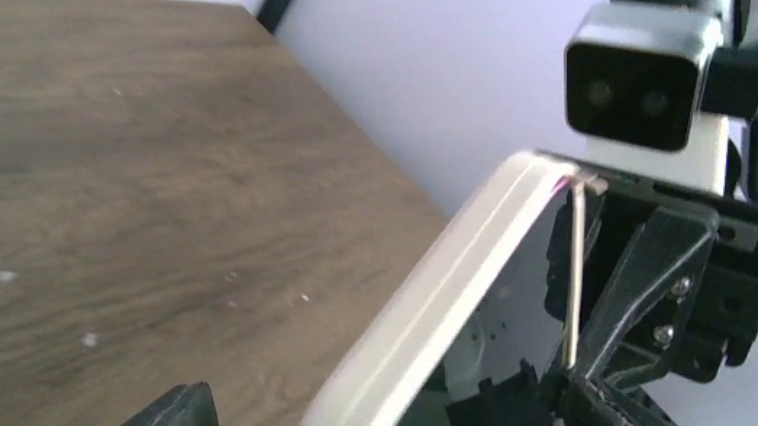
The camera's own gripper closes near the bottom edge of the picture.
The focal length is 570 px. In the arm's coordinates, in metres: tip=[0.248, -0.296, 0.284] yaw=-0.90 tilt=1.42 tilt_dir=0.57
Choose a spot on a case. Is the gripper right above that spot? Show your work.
Case: at (396, 349)
Going straight down, the gripper lands at: (390, 416)
Error right in the picture ≈ -0.010 m
Error up in the picture ≈ -0.003 m
Picture right, in the arm's axes = (cos(yaw), sin(yaw)) = (cos(-0.90), sin(-0.90)) = (0.622, -0.783)
Picture up, in the arm's axes = (-sin(yaw), cos(yaw)) = (0.783, 0.622)
Move = error right × picture right + error up × picture up = -0.010 × (0.622, -0.783) + (-0.003) × (0.783, 0.622) = (-0.009, 0.006) m
Target = tip + move = (0.248, -0.296) + (-0.009, 0.006) = (0.239, -0.290) m
Length of the move = √((-0.009)² + 0.006²) = 0.011 m
Lined up (within 0.02 m)? 0.011 < 0.02, so yes
